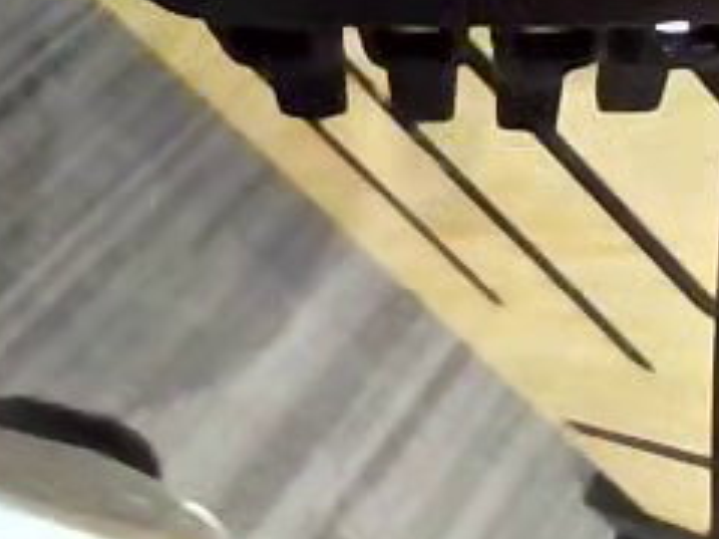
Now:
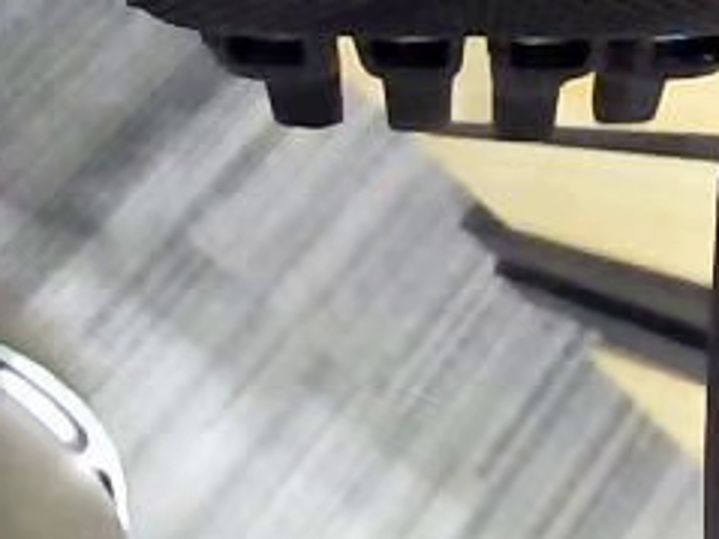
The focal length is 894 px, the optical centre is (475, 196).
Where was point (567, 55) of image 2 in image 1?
on the gripper
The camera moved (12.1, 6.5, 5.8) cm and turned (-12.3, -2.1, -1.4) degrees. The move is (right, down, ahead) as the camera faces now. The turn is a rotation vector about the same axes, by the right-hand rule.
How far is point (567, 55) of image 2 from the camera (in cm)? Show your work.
Same point in image 1: it moves with the camera, so can't triangulate
Depth by eye ≈ 11.0 cm
